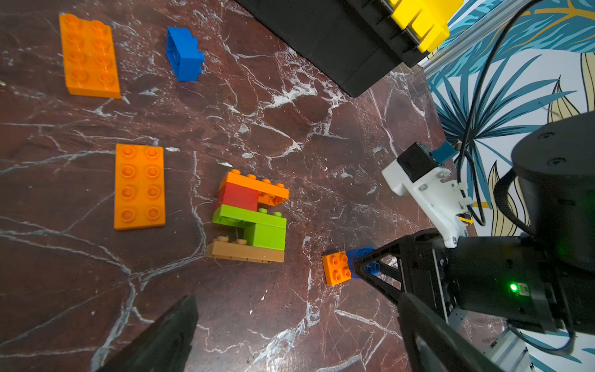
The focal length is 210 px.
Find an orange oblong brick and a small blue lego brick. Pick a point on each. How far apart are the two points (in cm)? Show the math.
Orange oblong brick: at (273, 194), depth ≈ 20.6 cm
Small blue lego brick: at (182, 53), depth ≈ 19.6 cm
Difference in the image plane ≈ 15.1 cm
Depth difference = 20.6 - 19.6 = 1.0 cm
Straight-line distance = sqrt(difference in the image plane^2 + depth difference^2) = sqrt(15.1^2 + 1.0^2) = 15.1 cm
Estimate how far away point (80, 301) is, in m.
0.138
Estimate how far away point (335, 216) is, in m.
0.286
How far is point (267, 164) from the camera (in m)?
0.249
